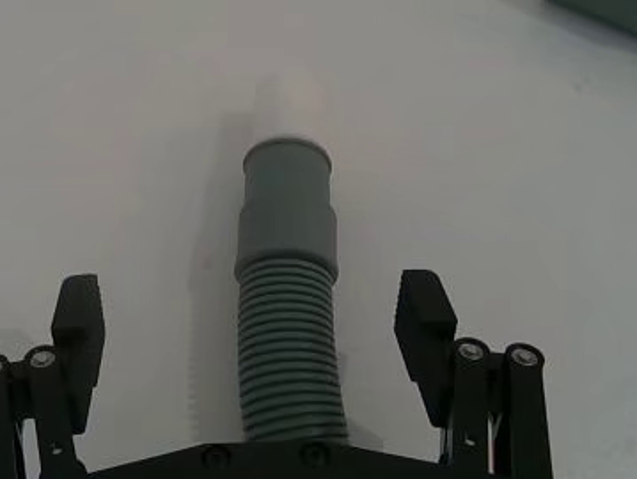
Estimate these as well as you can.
**Question:** What's the camera's distance to the point at 416,27?
**Answer:** It's about 0.255 m away.

**Question:** What's the camera's distance to the point at 623,343?
**Answer:** It's about 0.201 m away.

**Question:** What's the camera's distance to the point at 22,366?
**Answer:** It's about 0.140 m away.

**Question:** What's the camera's distance to the point at 256,94?
**Answer:** It's about 0.227 m away.

